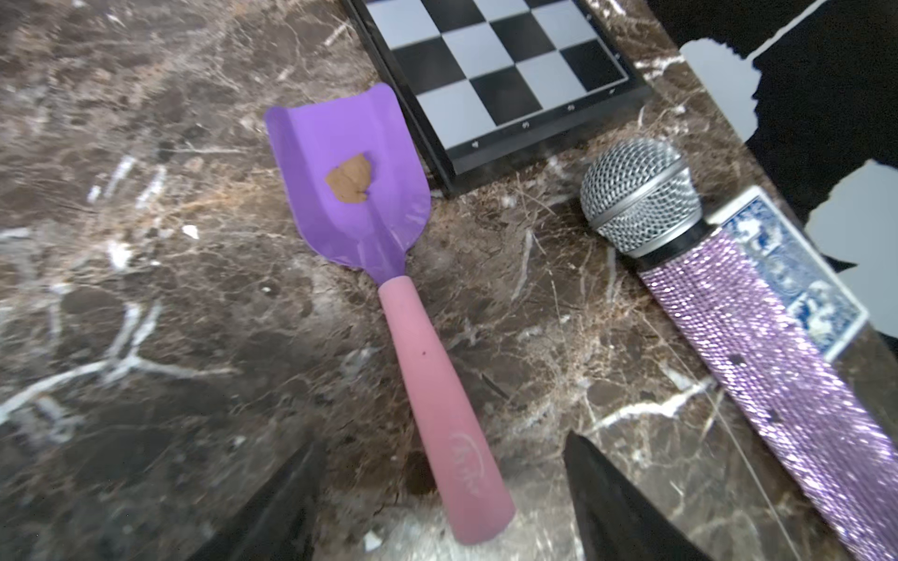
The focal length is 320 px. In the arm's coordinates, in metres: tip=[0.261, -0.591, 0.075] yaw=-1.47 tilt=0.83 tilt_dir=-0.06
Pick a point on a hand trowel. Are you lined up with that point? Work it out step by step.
Hand trowel: at (437, 388)
Going straight down, the gripper lands at: (427, 437)
Error right in the picture ≈ 0.003 m
Error up in the picture ≈ 0.017 m
Picture right, in the arm's axes = (cos(yaw), sin(yaw)) = (cos(-1.47), sin(-1.47)) = (0.101, -0.995)
Picture up, in the arm's axes = (-sin(yaw), cos(yaw)) = (0.995, 0.101)
Move = error right × picture right + error up × picture up = 0.003 × (0.101, -0.995) + 0.017 × (0.995, 0.101) = (0.017, -0.001) m
Target = tip + move = (0.261, -0.591) + (0.017, -0.001) = (0.278, -0.592) m
Length of the move = √(0.017² + (-0.001)²) = 0.017 m
Lined up (within 0.02 m)? 0.017 < 0.02, so yes
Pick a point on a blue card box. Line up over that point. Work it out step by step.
Blue card box: at (802, 286)
Going straight down, the gripper lands at: (427, 437)
Error right in the picture ≈ 0.212 m
Error up in the picture ≈ 0.067 m
Picture right, in the arm's axes = (cos(yaw), sin(yaw)) = (cos(-1.47), sin(-1.47)) = (0.101, -0.995)
Picture up, in the arm's axes = (-sin(yaw), cos(yaw)) = (0.995, 0.101)
Move = error right × picture right + error up × picture up = 0.212 × (0.101, -0.995) + 0.067 × (0.995, 0.101) = (0.088, -0.204) m
Target = tip + move = (0.261, -0.591) + (0.088, -0.204) = (0.349, -0.795) m
Length of the move = √(0.088² + (-0.204)²) = 0.222 m
Already lined up (within 0.02 m)? 0.222 ≥ 0.02, so no
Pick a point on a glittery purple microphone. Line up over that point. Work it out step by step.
Glittery purple microphone: at (758, 340)
Going straight down, the gripper lands at: (427, 437)
Error right in the picture ≈ 0.146 m
Error up in the picture ≈ 0.035 m
Picture right, in the arm's axes = (cos(yaw), sin(yaw)) = (cos(-1.47), sin(-1.47)) = (0.101, -0.995)
Picture up, in the arm's axes = (-sin(yaw), cos(yaw)) = (0.995, 0.101)
Move = error right × picture right + error up × picture up = 0.146 × (0.101, -0.995) + 0.035 × (0.995, 0.101) = (0.050, -0.142) m
Target = tip + move = (0.261, -0.591) + (0.050, -0.142) = (0.311, -0.733) m
Length of the move = √(0.050² + (-0.142)²) = 0.151 m
Already lined up (within 0.02 m)? 0.151 ≥ 0.02, so no
